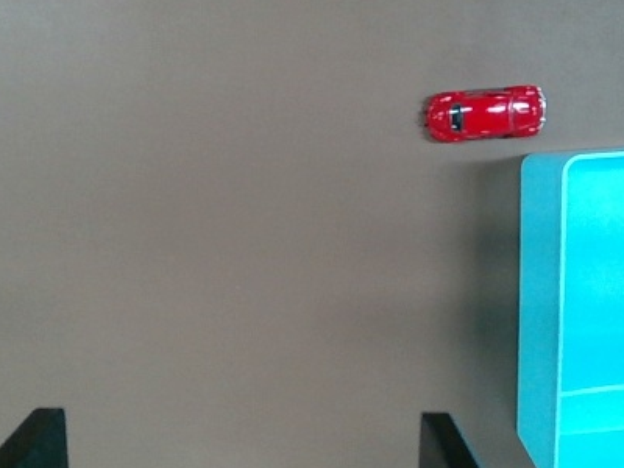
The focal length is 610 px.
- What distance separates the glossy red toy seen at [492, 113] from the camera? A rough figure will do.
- 55cm from the camera.
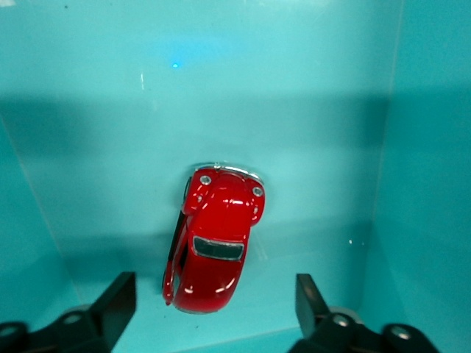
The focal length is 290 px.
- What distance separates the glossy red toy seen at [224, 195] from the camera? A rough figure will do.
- 16cm from the camera.
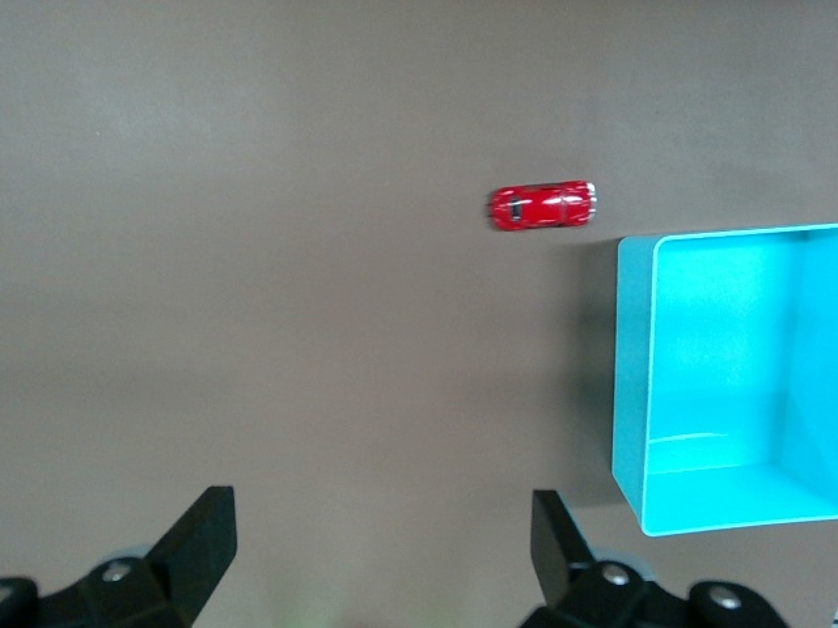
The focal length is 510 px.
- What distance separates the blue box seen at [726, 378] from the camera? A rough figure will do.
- 61cm from the camera.
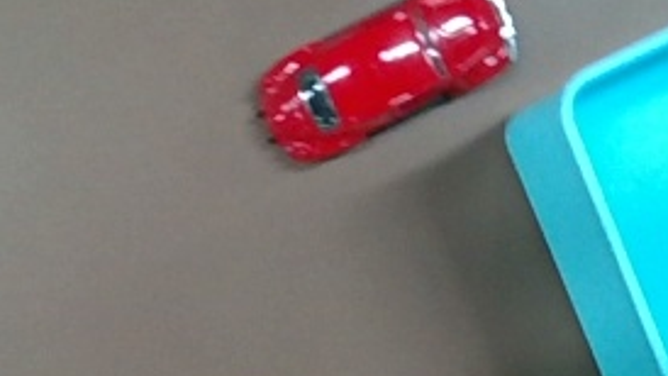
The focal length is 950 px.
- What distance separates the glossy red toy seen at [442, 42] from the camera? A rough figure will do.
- 39cm from the camera.
